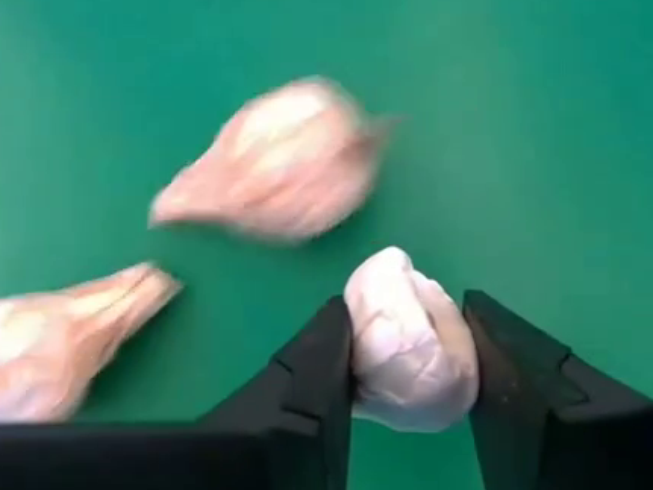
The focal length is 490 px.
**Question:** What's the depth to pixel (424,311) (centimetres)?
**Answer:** 9.1 centimetres

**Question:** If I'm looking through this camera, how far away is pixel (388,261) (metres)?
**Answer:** 0.098 metres

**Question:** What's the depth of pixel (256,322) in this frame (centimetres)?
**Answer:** 14.7 centimetres

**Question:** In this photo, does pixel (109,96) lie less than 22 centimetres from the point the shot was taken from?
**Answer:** Yes

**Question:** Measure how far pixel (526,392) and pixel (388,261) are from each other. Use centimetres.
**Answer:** 4.0 centimetres

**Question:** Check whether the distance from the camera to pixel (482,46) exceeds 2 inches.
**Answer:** Yes

